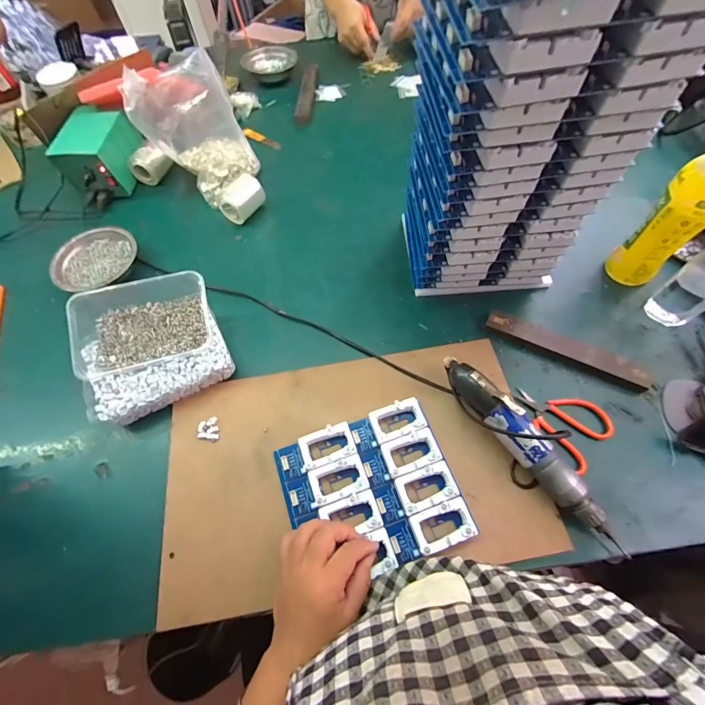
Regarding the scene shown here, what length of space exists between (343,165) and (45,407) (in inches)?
24.57

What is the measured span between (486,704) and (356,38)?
1.09 m

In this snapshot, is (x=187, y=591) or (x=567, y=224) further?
(x=567, y=224)

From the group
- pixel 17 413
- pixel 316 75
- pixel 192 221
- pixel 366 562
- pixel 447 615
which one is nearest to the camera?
pixel 447 615

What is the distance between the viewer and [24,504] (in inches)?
16.68

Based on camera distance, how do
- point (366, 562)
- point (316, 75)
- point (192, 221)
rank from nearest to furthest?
point (366, 562) < point (192, 221) < point (316, 75)

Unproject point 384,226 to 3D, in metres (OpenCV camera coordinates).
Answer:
(0.054, -0.213, 0.593)

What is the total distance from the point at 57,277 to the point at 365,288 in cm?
46.7

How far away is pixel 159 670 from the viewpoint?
82.8cm

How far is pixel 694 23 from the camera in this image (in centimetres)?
23.2

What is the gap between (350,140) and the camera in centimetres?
69.1

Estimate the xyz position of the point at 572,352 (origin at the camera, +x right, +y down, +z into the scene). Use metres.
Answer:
(0.285, 0.000, 0.453)

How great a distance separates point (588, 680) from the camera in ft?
0.61

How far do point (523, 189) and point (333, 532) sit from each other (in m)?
0.40

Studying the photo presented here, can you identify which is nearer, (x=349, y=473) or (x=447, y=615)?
(x=447, y=615)

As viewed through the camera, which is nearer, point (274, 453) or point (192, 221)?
point (274, 453)

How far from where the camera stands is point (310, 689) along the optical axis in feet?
0.77

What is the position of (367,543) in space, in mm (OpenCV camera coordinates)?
(15, 189, 347)

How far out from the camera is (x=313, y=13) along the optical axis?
88.3 cm

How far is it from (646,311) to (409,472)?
16.02 inches

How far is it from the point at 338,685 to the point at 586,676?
14.5 cm

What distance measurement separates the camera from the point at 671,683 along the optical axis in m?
0.17

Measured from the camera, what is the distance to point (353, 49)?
2.664 ft
